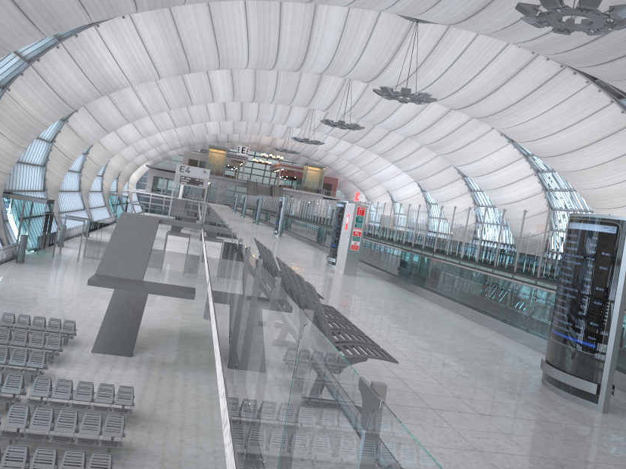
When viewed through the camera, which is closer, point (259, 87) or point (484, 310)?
point (484, 310)

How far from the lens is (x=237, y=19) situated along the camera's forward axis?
4130 cm

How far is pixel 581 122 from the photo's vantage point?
154ft

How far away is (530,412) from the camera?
5.90m

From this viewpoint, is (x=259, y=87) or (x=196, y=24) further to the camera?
(x=259, y=87)

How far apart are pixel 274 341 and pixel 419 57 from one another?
4403 centimetres

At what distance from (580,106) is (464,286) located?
124ft

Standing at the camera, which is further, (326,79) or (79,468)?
(326,79)

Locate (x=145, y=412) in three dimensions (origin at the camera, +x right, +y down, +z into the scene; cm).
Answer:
(-474, 505, 1936)

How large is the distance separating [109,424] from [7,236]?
35687 mm

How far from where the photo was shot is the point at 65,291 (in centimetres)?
3664

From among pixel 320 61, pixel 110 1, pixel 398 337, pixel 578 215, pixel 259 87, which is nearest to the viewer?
pixel 578 215

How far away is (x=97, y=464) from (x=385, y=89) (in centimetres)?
2998

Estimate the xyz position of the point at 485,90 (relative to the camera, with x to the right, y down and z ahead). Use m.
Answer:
(12.23, -10.22, 46.77)

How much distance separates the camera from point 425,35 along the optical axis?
42.5 meters

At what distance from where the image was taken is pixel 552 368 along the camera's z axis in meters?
6.91

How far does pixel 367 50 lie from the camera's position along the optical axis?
44.4 m

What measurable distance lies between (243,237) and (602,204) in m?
37.1

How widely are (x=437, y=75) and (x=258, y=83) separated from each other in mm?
20686

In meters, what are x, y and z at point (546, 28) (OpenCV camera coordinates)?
(11.02, -9.75, 31.03)

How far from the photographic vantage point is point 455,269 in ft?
43.2

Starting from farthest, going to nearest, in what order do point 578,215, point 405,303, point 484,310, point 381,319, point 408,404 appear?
point 405,303, point 484,310, point 381,319, point 578,215, point 408,404

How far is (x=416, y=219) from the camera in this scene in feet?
67.8
